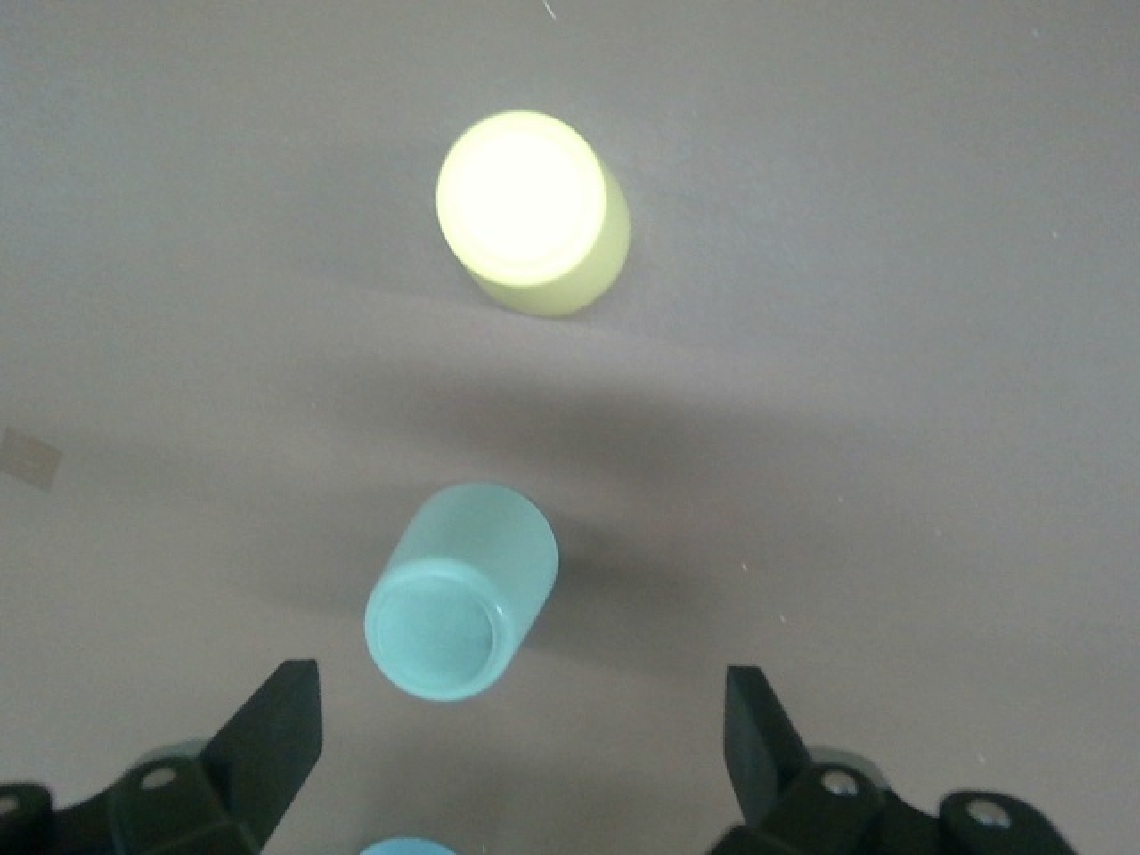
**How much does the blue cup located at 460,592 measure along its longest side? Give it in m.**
0.098 metres.

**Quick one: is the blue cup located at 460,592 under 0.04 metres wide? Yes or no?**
No.

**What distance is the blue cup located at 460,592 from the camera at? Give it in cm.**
24.8 centimetres.

